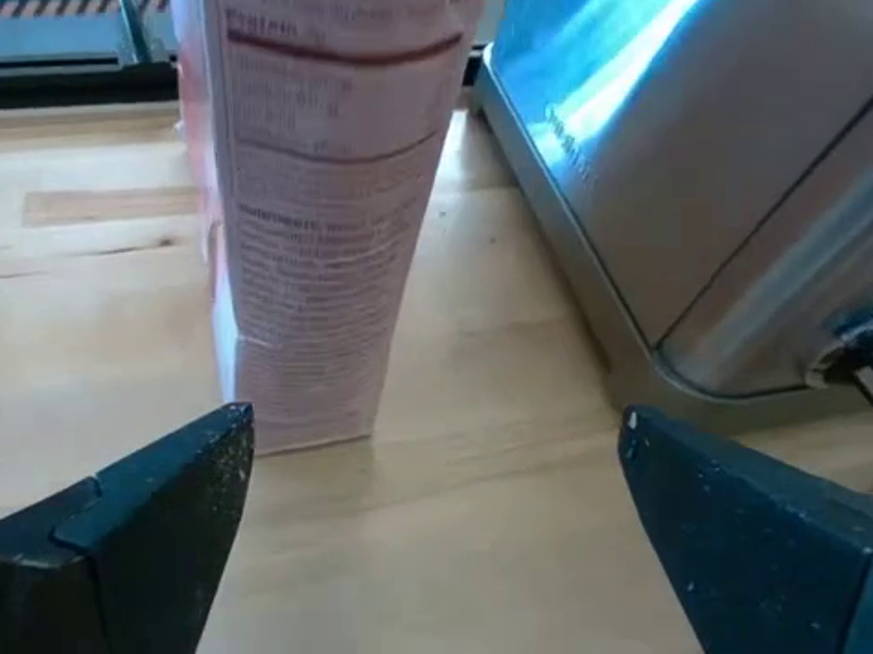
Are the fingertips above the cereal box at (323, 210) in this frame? No.
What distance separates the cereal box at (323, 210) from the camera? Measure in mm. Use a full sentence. Judging by eye, the cereal box at (323, 210) is 120 mm from the camera.
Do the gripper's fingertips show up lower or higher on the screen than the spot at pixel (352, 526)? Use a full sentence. In the picture, the gripper's fingertips appear higher than the spot at pixel (352, 526).
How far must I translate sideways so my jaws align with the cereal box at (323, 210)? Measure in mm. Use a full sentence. The lateral move that lines the hand up with the cereal box at (323, 210) is 24 mm left.
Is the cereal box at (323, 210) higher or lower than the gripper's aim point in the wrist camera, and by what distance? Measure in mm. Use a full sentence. For the arm to point straight at the cereal box at (323, 210), its up/down shift in the gripper's own frame is 36 mm up.
